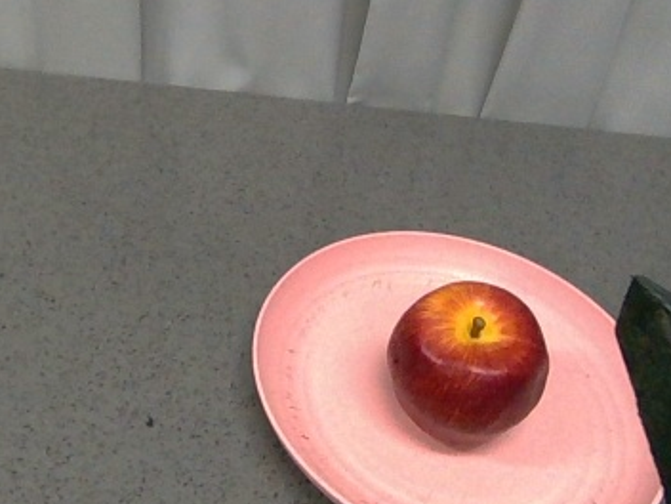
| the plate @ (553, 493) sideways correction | Right by 0.161m. |
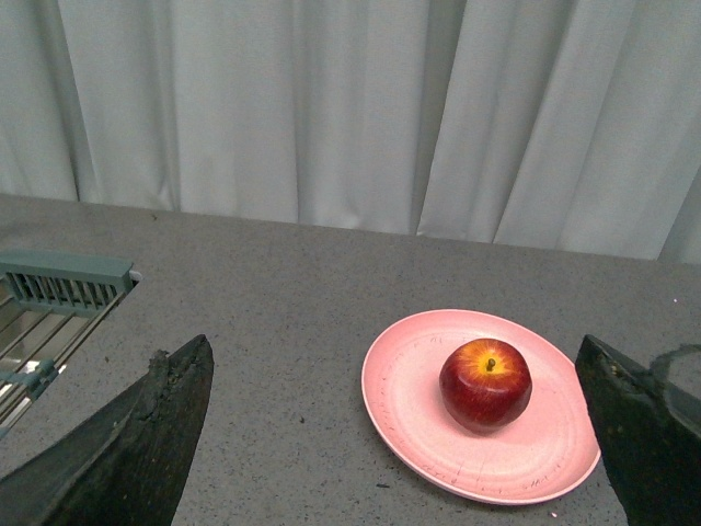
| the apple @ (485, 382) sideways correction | Right by 0.107m. |
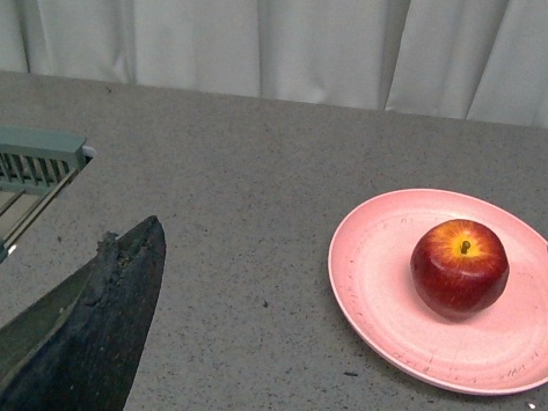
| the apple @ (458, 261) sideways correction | Right by 0.112m. |
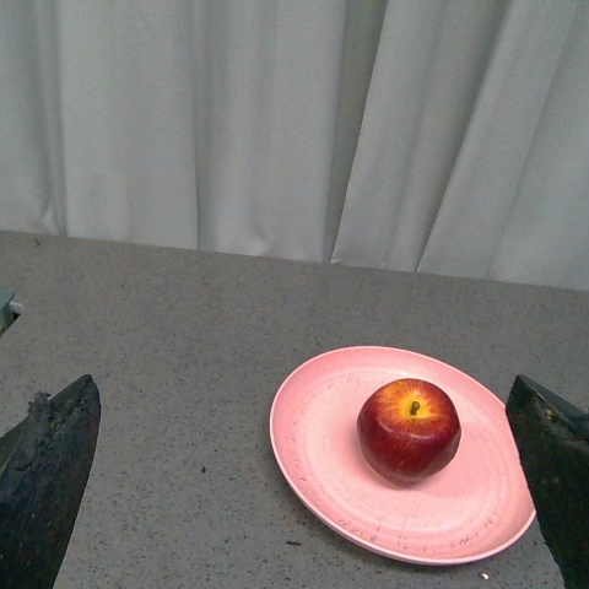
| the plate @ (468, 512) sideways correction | Right by 0.163m. |
